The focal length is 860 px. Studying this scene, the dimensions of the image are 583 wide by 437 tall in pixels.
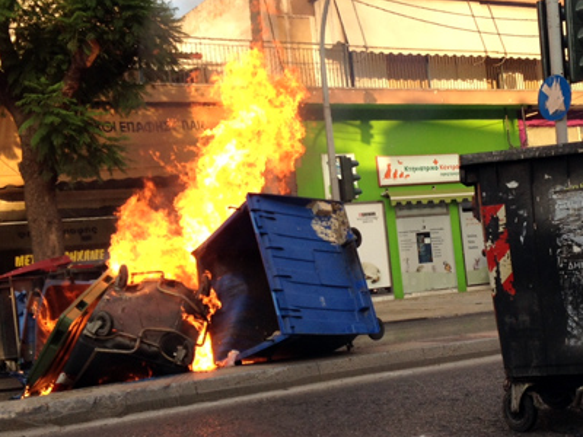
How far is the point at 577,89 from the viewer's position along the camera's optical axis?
27347 millimetres

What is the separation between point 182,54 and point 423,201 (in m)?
9.07

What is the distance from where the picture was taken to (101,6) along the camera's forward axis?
48.5 feet

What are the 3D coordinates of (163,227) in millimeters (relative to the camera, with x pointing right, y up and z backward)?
(-1711, -126, -11611)

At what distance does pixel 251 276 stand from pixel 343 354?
4.61 feet

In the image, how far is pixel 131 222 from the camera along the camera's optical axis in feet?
40.8

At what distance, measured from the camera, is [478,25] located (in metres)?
24.8

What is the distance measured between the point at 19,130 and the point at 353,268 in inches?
300

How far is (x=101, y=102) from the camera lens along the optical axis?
16.7 m

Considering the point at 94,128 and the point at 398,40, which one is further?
the point at 398,40

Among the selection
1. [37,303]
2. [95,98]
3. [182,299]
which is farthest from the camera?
[95,98]

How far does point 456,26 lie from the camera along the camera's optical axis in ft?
80.0

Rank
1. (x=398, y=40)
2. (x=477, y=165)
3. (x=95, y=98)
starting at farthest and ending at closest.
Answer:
1. (x=398, y=40)
2. (x=95, y=98)
3. (x=477, y=165)

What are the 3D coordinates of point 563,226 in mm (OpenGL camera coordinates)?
(1681, -50, -5279)

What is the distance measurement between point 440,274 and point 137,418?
17788mm

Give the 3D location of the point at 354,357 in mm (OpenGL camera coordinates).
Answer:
(700, -1534, -9505)

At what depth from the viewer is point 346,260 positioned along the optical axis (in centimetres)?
990

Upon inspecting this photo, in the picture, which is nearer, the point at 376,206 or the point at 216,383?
the point at 216,383

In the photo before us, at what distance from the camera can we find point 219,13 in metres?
25.7

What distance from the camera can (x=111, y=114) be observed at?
1807 centimetres

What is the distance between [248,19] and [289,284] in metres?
16.5

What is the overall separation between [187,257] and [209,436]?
4370 mm

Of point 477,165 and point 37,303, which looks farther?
point 37,303
